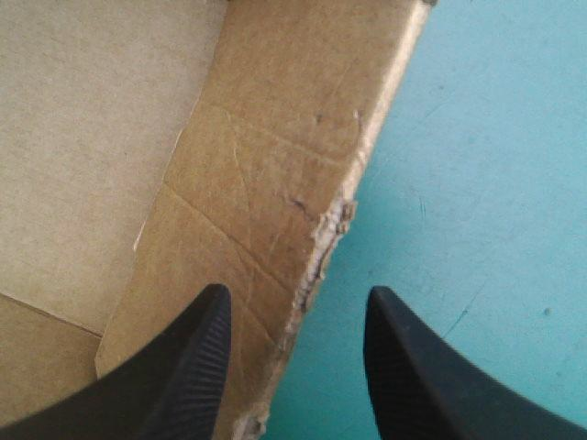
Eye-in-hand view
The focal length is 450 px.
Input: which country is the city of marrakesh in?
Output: marrakesh is in morocco.
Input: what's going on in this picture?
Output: two dark gripper fingers are reaching toward the worn edge of some brown cardboard, with a teal surface beside it.
Input: Does point [272, 189] fall at a range of less than 0.062 meters from the camera? (Y/N)
Output: N.
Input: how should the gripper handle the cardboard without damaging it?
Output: grip it gently by the edge so it doesn't crush or tear.
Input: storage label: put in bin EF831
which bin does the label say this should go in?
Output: it should go in bin EF831.
Input: depth of the point seen at [276, 182]
A rough figure will do.
Output: 0.14 meters.
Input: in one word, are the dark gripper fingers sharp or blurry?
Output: blurry
Input: Between the point seen at [276, 182] and point [501, 145], how far is it? A rough figure will do.
Output: 0.13 meters.
